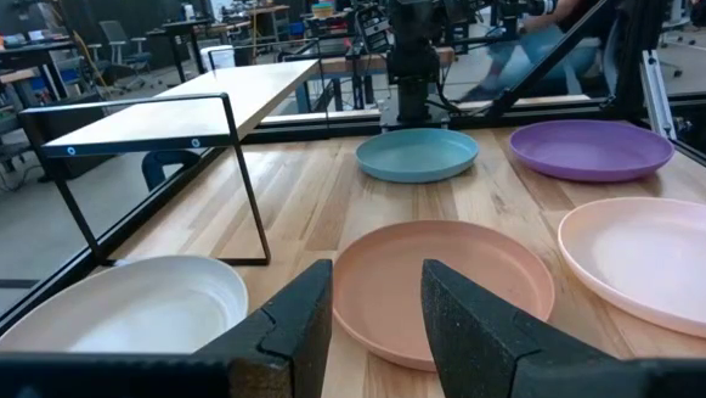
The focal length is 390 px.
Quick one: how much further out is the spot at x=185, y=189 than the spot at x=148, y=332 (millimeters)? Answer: 292
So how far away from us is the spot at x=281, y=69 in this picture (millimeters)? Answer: 628
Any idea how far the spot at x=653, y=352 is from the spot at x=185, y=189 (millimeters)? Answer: 608
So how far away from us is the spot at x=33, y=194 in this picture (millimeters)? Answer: 3119
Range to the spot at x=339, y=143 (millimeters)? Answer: 740
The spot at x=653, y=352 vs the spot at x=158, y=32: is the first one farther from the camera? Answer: no
